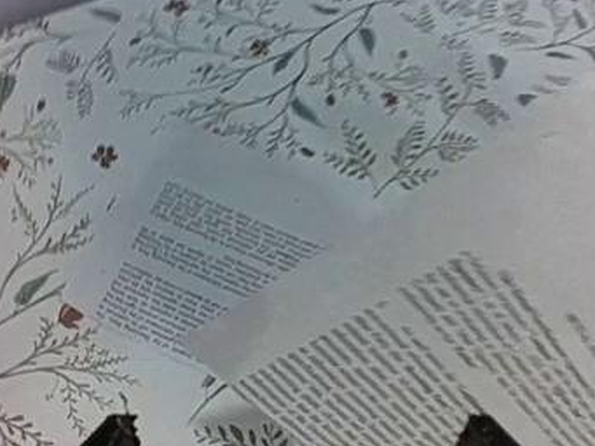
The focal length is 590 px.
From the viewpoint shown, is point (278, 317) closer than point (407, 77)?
Yes

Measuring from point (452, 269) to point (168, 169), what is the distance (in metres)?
0.25

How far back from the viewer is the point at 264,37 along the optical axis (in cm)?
44.3

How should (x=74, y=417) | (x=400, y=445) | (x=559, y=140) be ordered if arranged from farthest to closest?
(x=74, y=417), (x=400, y=445), (x=559, y=140)

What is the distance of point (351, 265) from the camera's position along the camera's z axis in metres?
0.18

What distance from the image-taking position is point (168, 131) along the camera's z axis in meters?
0.39

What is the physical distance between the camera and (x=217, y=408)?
321mm

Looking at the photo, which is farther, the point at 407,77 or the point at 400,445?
the point at 407,77

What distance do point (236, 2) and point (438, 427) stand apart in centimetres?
36.8

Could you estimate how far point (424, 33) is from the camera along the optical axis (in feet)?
1.58

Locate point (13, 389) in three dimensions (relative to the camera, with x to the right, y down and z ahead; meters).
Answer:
(-0.157, 0.097, 0.300)

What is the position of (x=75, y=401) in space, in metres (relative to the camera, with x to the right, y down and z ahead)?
(-0.121, 0.102, 0.306)

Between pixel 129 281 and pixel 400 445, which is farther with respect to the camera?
pixel 129 281

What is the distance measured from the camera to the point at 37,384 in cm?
30.5

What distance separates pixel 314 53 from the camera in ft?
1.46

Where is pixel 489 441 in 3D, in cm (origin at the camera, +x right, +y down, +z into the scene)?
(3.0, 3.5, 8.6)

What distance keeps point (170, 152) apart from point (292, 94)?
101 mm

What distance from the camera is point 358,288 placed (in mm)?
179

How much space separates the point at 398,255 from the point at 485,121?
318 mm

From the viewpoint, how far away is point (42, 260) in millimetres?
335

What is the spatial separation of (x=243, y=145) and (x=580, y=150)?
0.912 ft

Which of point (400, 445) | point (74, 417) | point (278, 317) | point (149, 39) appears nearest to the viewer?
point (278, 317)

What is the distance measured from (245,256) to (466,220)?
218 mm
